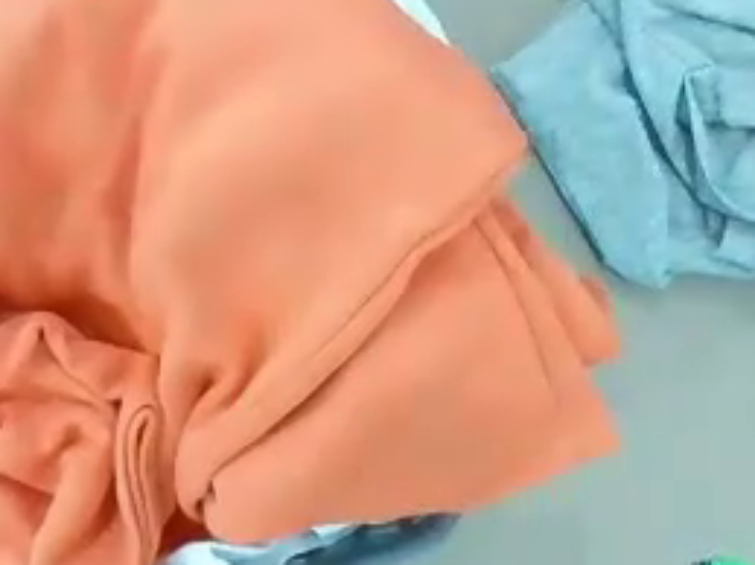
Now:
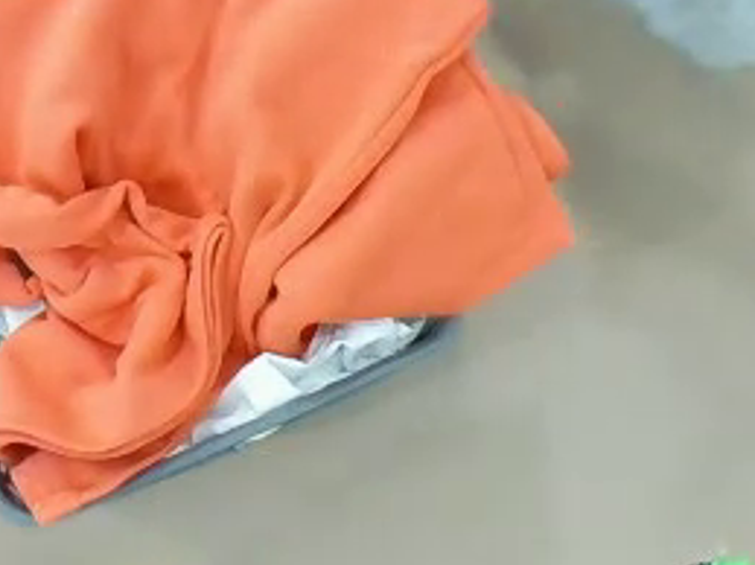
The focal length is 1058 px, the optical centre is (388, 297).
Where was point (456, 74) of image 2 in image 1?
[464, 243]
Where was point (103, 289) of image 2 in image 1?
[21, 443]
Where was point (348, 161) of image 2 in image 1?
[305, 353]
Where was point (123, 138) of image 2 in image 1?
[41, 252]
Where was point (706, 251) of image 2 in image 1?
out of view
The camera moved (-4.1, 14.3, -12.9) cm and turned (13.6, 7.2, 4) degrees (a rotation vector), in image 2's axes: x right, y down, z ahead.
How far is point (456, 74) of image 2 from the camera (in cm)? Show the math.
Match in image 1: (464, 243)
Lens distortion: small
Without the rotation = (464, 243) rotated by (-13.6, -7.2, -4) degrees = (335, 496)
Parallax in y = 496 − 74 = 422 px
Pixels from centre = 496 − 297 = 199 px
Depth = (focal length × move down − pixels from centre × move ahead) / parallax = (1058 × 14.3 − 199 × (-12.9)) / 422 = (15129.4 − (-2567.1)) / 422 = 17696.5 / 422 = 41.9 cm
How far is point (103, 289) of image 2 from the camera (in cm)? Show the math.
Match in image 1: (21, 443)
Lens distortion: too large to triangulate
Depth by eye ≈ 43.7 cm
